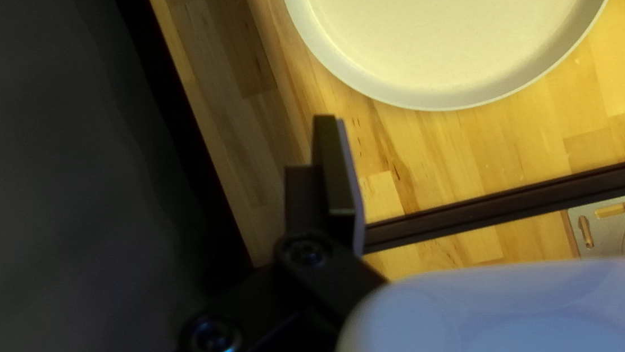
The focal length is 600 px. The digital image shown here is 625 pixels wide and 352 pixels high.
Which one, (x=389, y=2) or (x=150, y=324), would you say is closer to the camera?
(x=389, y=2)

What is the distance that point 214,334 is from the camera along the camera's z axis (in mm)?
94

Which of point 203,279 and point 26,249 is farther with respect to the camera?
point 203,279

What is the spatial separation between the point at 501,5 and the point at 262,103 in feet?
0.690

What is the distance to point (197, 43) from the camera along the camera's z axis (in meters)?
0.519

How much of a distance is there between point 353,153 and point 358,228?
0.420 m

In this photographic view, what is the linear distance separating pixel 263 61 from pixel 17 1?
224mm

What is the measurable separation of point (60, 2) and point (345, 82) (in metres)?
0.295

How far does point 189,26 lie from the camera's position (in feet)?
1.690

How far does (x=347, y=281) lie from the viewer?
0.098m

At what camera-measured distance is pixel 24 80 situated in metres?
0.486

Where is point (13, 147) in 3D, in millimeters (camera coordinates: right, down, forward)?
(-238, -22, 460)

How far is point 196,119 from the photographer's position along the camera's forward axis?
0.549 metres

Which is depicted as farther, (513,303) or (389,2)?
(389,2)

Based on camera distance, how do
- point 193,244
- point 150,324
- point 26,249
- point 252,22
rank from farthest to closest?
point 193,244, point 150,324, point 252,22, point 26,249

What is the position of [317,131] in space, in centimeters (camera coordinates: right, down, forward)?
(0.1, -1.0, 13.3)

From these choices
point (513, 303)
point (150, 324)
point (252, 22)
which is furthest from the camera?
point (150, 324)

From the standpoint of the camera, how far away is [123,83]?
24.58 inches

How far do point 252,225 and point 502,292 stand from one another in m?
0.500

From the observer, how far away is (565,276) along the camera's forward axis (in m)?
0.081

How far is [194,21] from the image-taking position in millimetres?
513

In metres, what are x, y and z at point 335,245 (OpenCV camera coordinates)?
(0.004, 0.012, 0.105)

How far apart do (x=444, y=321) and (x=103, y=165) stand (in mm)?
535
